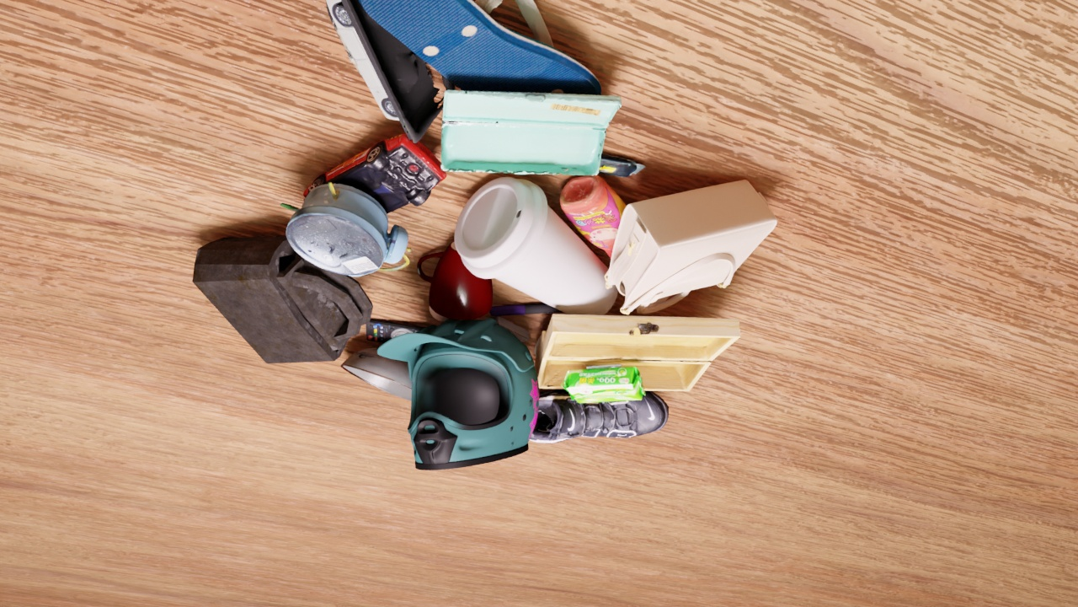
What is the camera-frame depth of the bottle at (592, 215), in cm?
98.1
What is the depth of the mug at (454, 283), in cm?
104.0
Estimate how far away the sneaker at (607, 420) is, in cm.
121.7
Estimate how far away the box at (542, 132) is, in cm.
85.0
